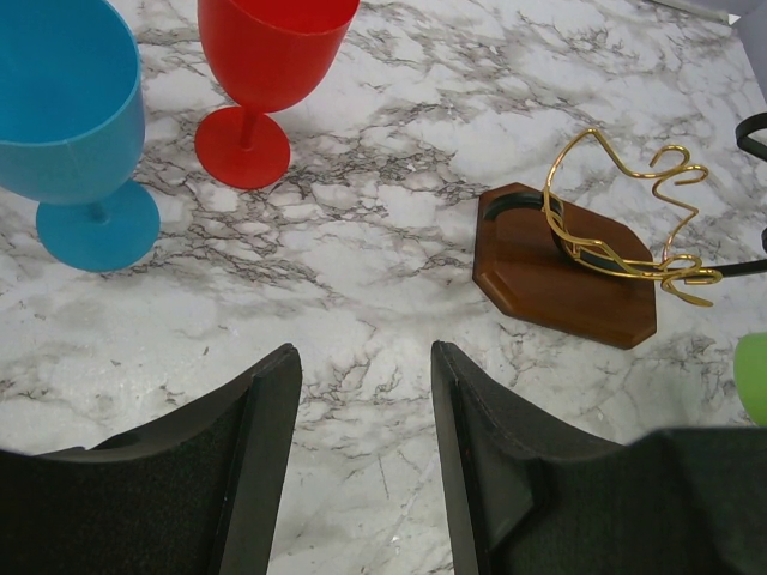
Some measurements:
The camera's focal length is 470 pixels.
**Question:** To help a person at the camera spot the red plastic goblet at pixel (x=270, y=48), should I tell them it's left or right of the blue plastic goblet at pixel (x=70, y=65)?
**Answer:** right

**Question:** If someone pokes the right side of the blue plastic goblet at pixel (x=70, y=65) from the camera's perspective, does it slide farther or closer with respect to the red plastic goblet at pixel (x=270, y=48)?
**Answer:** farther

